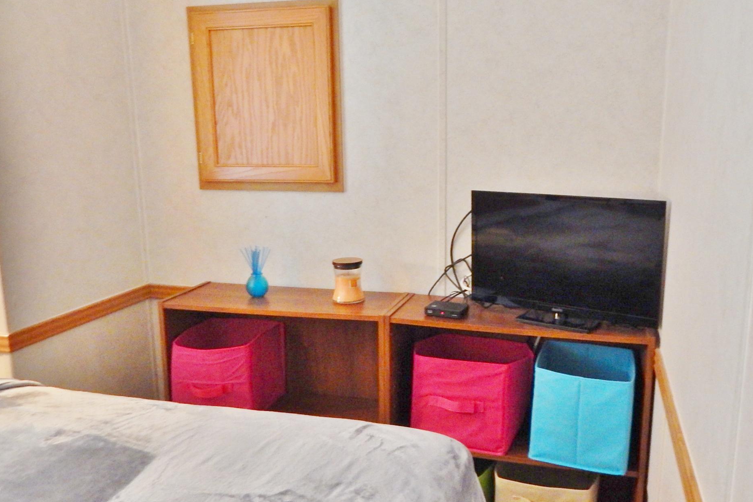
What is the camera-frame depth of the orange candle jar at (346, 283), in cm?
212.6
